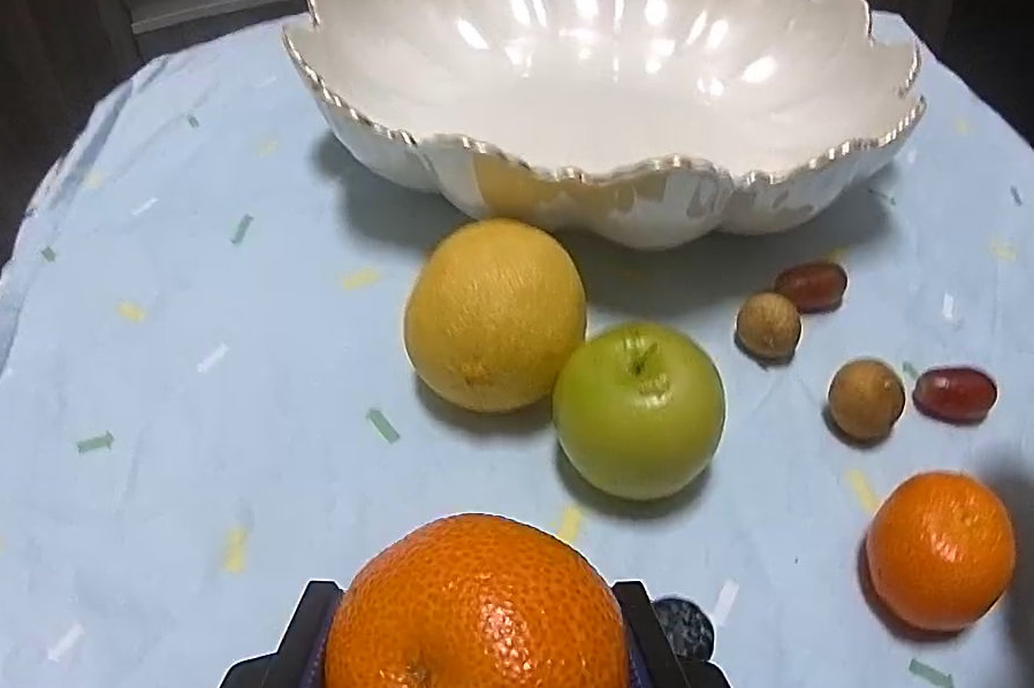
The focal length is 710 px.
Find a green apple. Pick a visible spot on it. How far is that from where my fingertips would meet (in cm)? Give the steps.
Where the fingertips would meet: at (473, 606), depth ≈ 13.1 cm
Green apple: at (638, 403), depth ≈ 17.6 cm
Ahead = object depth - fingertip depth = 17.6 - 13.1 = 4.5 cm
Right of the fingertips ≈ 4.2 cm
Down from the fingertips ≈ -3.9 cm
Straight-line distance = √(ahead² + right² + down²) = √(4.5² + 4.2² + (-3.9)²) = 7.3 cm
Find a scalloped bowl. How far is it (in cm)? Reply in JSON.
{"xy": [651, 91], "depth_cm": 32.9}
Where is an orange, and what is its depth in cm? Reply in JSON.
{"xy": [478, 652], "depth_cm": 8.7}
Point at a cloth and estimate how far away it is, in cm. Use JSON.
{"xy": [190, 423], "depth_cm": 22.4}
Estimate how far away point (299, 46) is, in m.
0.257
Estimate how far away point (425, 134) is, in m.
0.306
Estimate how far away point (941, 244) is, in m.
0.262
